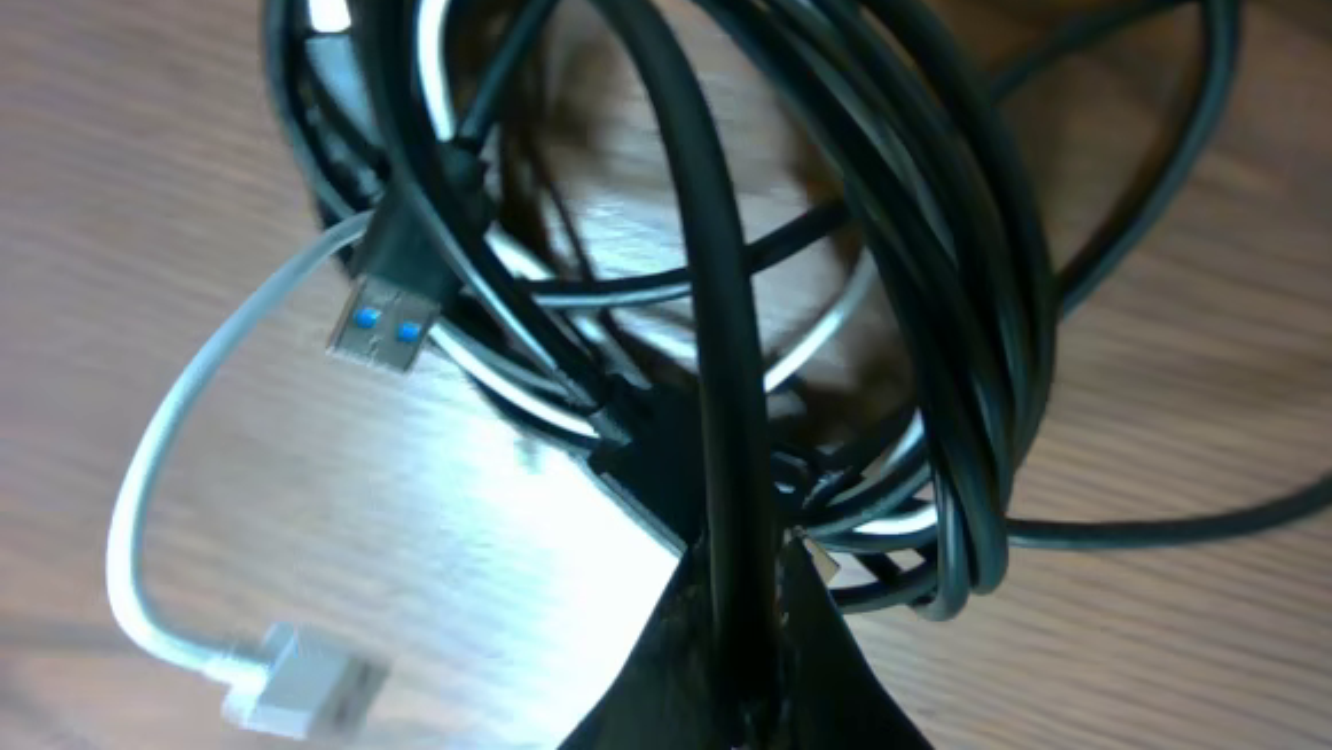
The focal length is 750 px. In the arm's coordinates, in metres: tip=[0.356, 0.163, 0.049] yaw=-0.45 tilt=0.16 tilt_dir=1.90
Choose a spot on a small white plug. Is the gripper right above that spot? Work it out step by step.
Small white plug: pixel (308, 700)
Where the gripper would land: (761, 416)
Offset right in the picture: about -0.119 m
Offset up in the picture: about -0.093 m
Picture right, in the arm's axes = (cos(yaw), sin(yaw)) = (cos(-0.45), sin(-0.45)) = (0.900, -0.435)
Picture up, in the arm's axes = (-sin(yaw), cos(yaw)) = (0.435, 0.900)
Move = offset right * picture right + offset up * picture up = -0.119 * (0.900, -0.435) + (-0.093) * (0.435, 0.900) = (-0.148, -0.032) m
Target = tip + move = (0.356, 0.163) + (-0.148, -0.032) = (0.208, 0.131) m
Distance to move = sqrt((-0.148)^2 + (-0.032)^2) = 0.151 m
Lined up (within 0.02 m)? 0.151 >= 0.02, so no
